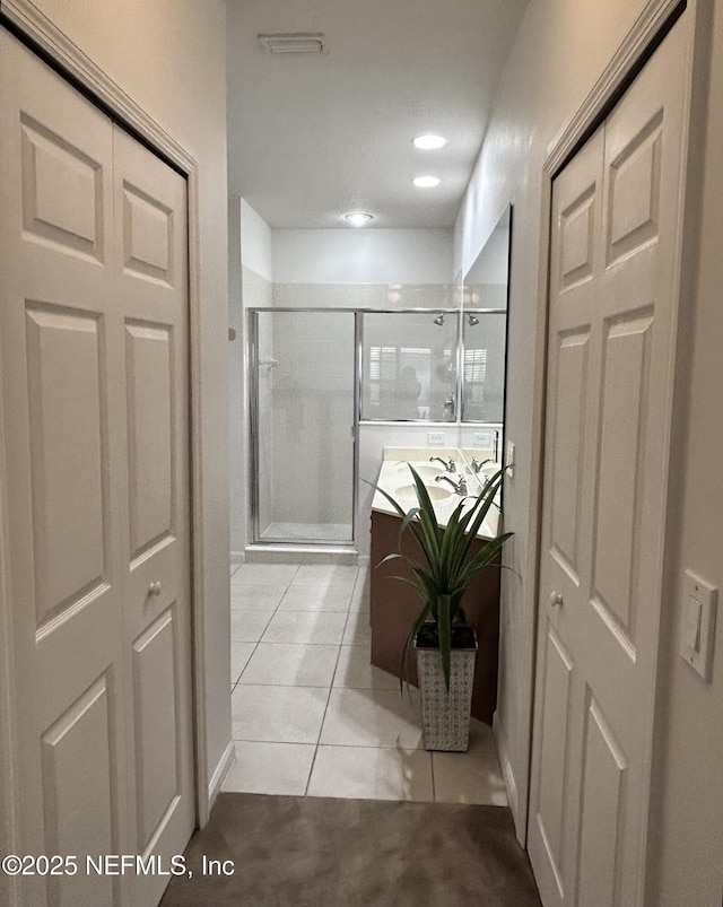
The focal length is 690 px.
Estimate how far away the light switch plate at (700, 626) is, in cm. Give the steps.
Edges: (701, 577), (695, 673)
True span ≈ 12.8 cm
Apparent span = √((701 - 695)² + (673 - 577)²) = 96 px
Distance from the camera = focal length × true span / apparent span = 690 × 12.8 / 96 = 92.0 cm
